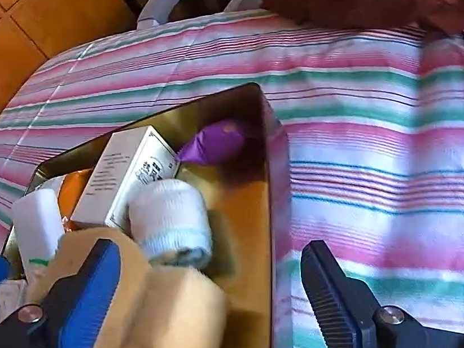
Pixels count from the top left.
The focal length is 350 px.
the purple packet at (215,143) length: 58 millimeters
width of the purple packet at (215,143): 32 millimeters
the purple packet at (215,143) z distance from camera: 266 millimeters
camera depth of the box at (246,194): 268 millimeters
